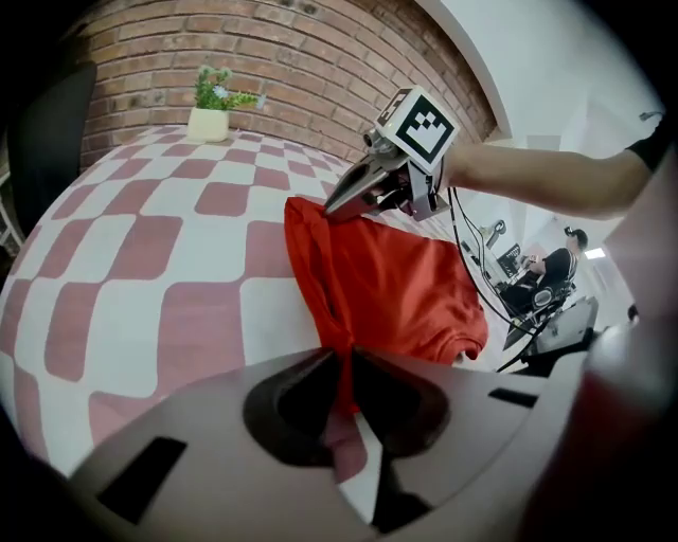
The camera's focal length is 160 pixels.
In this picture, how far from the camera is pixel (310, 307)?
0.144 m
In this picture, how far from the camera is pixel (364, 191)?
0.171 m
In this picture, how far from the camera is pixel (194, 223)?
0.135 m
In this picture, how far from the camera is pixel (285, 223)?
0.184 m
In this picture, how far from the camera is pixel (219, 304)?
0.109 m
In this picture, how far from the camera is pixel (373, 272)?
0.168 m
